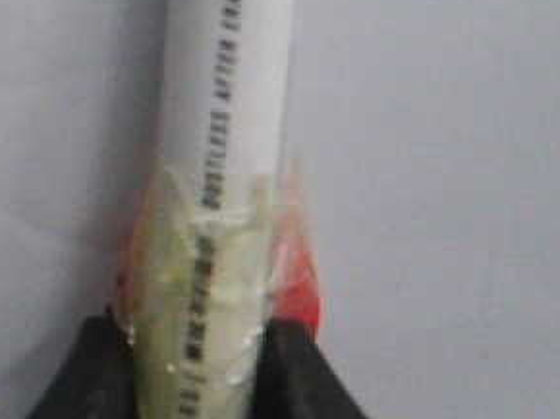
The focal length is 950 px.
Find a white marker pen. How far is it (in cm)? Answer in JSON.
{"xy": [197, 273], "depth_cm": 9.9}
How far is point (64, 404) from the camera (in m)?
0.09
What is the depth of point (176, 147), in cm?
10.0
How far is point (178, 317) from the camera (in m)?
0.10
